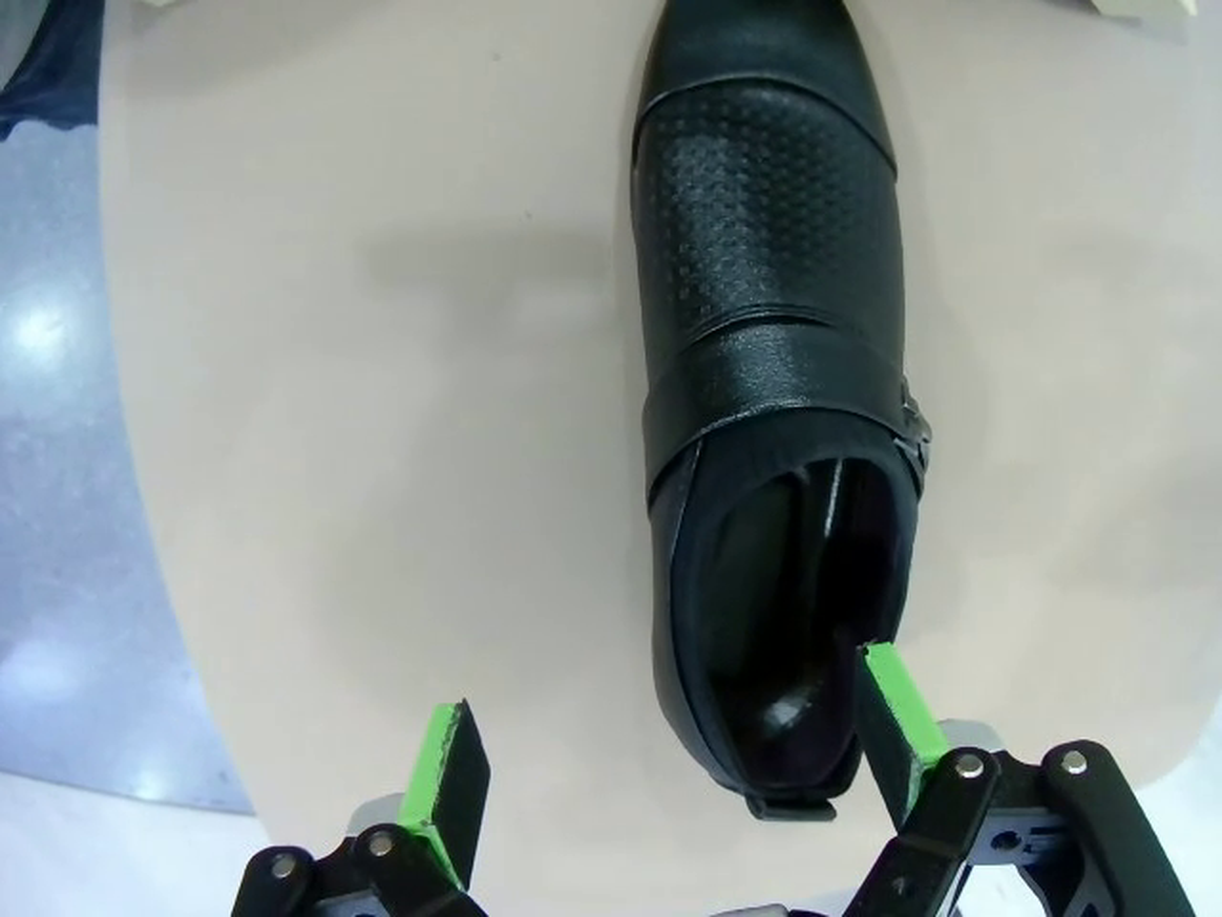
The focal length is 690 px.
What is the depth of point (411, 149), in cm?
21.0
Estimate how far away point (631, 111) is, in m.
0.212
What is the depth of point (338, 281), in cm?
22.2
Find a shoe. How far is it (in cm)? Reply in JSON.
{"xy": [787, 434], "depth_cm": 14.8}
